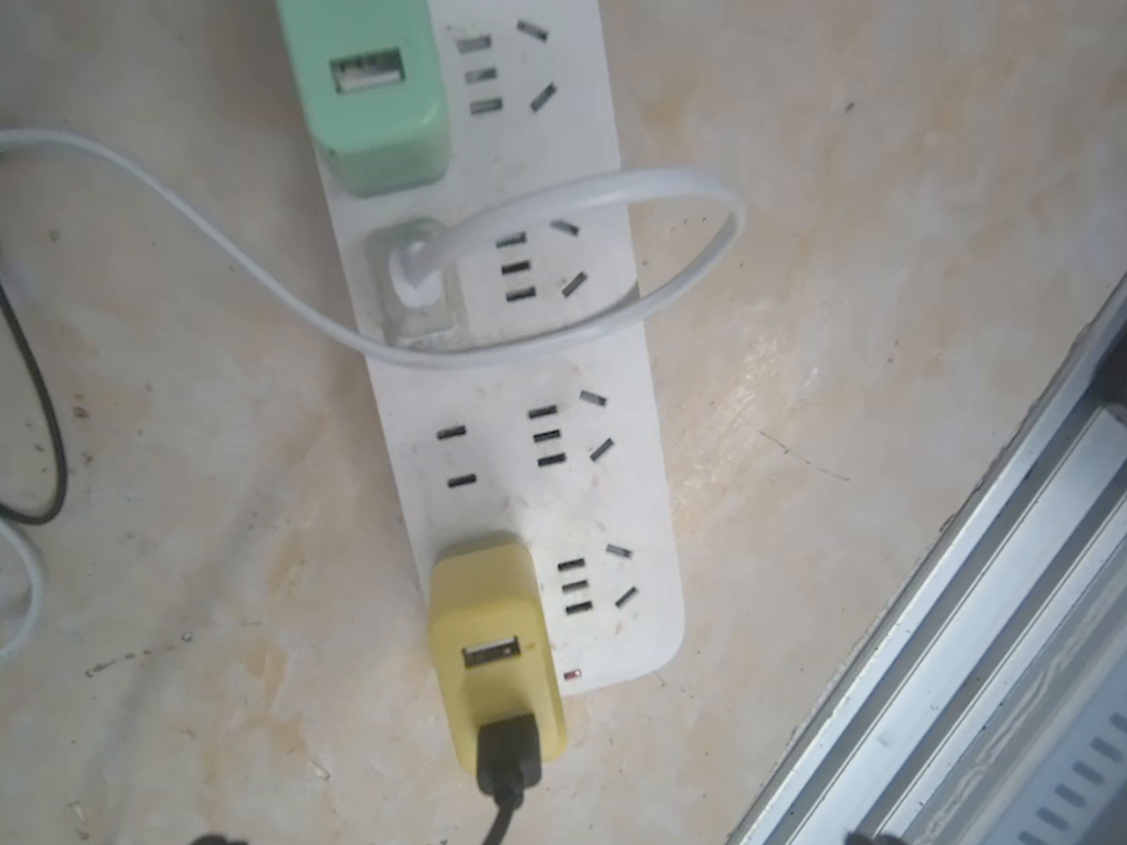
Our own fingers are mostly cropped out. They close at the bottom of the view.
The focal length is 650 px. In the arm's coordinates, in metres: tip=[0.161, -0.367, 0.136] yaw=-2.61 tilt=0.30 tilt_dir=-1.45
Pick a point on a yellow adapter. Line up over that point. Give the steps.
Yellow adapter: at (495, 643)
Where the gripper would land: (482, 649)
Error right in the image ~ 0.004 m
Error up in the image ~ 0.000 m
Image right, in the arm's axes = (cos(yaw), sin(yaw)) = (cos(-2.61), sin(-2.61)) = (-0.862, -0.507)
Image up, in the arm's axes = (-sin(yaw), cos(yaw)) = (0.507, -0.862)
Move = error right * image right + error up * image up = 0.004 * (-0.862, -0.507) + 0.000 * (0.507, -0.862) = (-0.003, -0.002) m
Target = tip + move = (0.161, -0.367) + (-0.003, -0.002) = (0.158, -0.369) m
Distance to move = sqrt((-0.003)**2 + (-0.002)**2) = 0.004 m
Lined up already (within 0.02 m)? 0.004 < 0.02, so yes
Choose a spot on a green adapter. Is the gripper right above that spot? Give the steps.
Green adapter: at (370, 48)
Where the gripper would land: (482, 649)
Error right in the image ~ -0.019 m
Error up in the image ~ 0.112 m
Image right, in the arm's axes = (cos(yaw), sin(yaw)) = (cos(-2.61), sin(-2.61)) = (-0.862, -0.507)
Image up, in the arm's axes = (-sin(yaw), cos(yaw)) = (0.507, -0.862)
Move = error right * image right + error up * image up = -0.019 * (-0.862, -0.507) + 0.112 * (0.507, -0.862) = (0.073, -0.087) m
Target = tip + move = (0.161, -0.367) + (0.073, -0.087) = (0.234, -0.454) m
Distance to move = sqrt(0.073**2 + (-0.087)**2) = 0.114 m
Lined up (within 0.02 m)? 0.114 >= 0.02, so no
